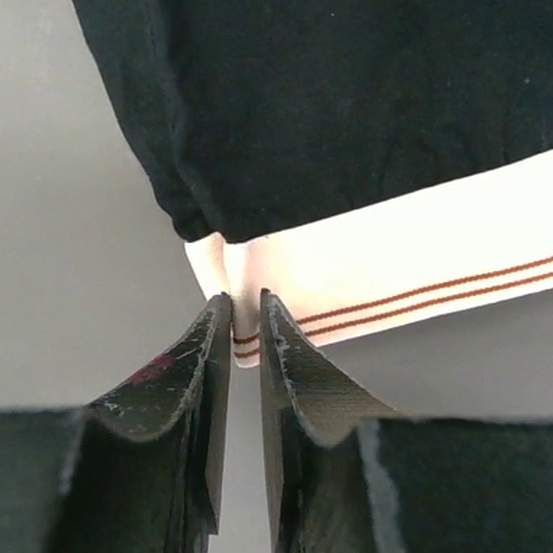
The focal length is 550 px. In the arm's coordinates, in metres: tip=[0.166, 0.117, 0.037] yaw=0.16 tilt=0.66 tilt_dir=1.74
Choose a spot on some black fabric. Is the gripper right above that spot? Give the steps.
Black fabric: pixel (312, 57)
Going straight down, the gripper lands at: (245, 293)
Offset right in the picture ≈ 0.018 m
Offset up in the picture ≈ 0.068 m
Picture right, in the arm's axes = (cos(yaw), sin(yaw)) = (cos(0.16), sin(0.16)) = (0.987, 0.159)
Picture up, in the arm's axes = (-sin(yaw), cos(yaw)) = (-0.159, 0.987)
Move = offset right × picture right + offset up × picture up = 0.018 × (0.987, 0.159) + 0.068 × (-0.159, 0.987) = (0.007, 0.070) m
New position = tip + move = (0.166, 0.117) + (0.007, 0.070) = (0.173, 0.187) m
Length of the move = √(0.007² + 0.070²) = 0.070 m
Lined up (within 0.02 m)? 0.070 ≥ 0.02, so no
